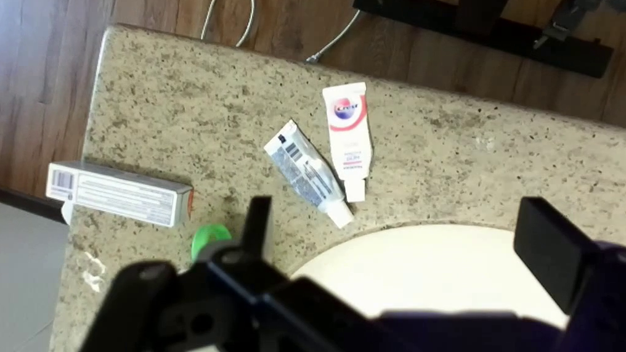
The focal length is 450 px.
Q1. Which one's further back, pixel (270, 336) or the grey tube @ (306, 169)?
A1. grey tube @ (306, 169)

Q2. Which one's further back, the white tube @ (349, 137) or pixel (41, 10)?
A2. pixel (41, 10)

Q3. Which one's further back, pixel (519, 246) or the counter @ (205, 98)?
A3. counter @ (205, 98)

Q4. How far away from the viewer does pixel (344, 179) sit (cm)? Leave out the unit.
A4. 38.4

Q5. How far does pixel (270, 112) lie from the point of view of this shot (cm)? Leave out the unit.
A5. 40.7

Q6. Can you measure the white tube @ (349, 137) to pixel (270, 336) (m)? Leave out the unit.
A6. 0.299

